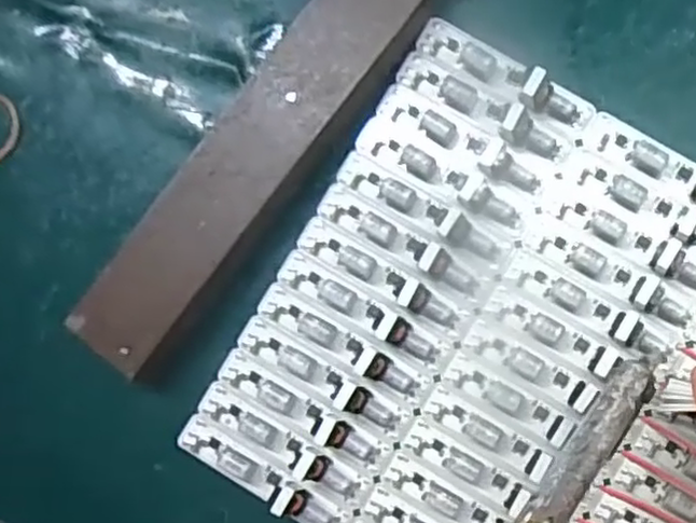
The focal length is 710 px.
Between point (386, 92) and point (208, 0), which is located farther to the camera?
point (208, 0)

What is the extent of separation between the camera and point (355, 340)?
0.28 metres

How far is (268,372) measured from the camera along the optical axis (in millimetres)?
286

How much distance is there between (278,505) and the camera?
10.33 inches

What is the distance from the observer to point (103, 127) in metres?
0.33

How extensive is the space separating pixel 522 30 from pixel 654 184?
0.259 ft

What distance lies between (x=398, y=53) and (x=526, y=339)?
0.392 ft

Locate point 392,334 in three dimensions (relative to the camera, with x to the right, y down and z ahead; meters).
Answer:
(0.018, 0.028, 0.266)

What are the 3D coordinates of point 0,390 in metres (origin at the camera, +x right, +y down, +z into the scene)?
(-0.129, 0.054, 0.318)

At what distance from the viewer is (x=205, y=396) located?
292 millimetres

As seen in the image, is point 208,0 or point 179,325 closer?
point 179,325

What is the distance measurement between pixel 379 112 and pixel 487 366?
106mm

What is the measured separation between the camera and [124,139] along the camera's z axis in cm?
32.6

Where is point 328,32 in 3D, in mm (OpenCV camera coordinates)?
(-3, -81, 294)

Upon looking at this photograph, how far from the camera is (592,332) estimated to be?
253 millimetres

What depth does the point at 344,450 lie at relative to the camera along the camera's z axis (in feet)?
0.89

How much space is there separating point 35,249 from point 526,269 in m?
0.20

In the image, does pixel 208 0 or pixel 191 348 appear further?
pixel 208 0

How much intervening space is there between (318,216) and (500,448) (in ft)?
0.37

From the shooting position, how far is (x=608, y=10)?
276 millimetres

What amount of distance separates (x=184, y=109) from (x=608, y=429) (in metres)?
0.21
